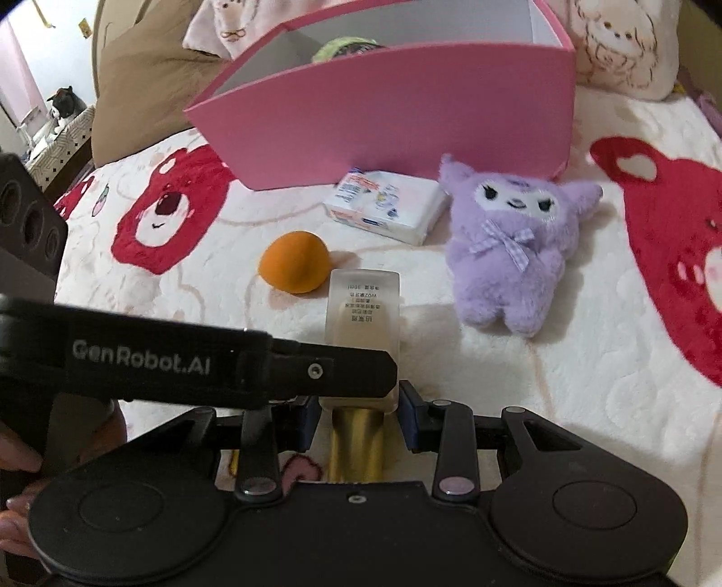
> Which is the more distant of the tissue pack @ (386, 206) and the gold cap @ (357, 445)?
tissue pack
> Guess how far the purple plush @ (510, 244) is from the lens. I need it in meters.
0.146
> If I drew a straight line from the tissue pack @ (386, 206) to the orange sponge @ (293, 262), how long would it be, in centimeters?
6.9
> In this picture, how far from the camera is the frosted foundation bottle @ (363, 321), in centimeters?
13.4
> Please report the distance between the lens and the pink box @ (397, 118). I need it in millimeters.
184
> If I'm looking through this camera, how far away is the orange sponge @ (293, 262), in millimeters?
195
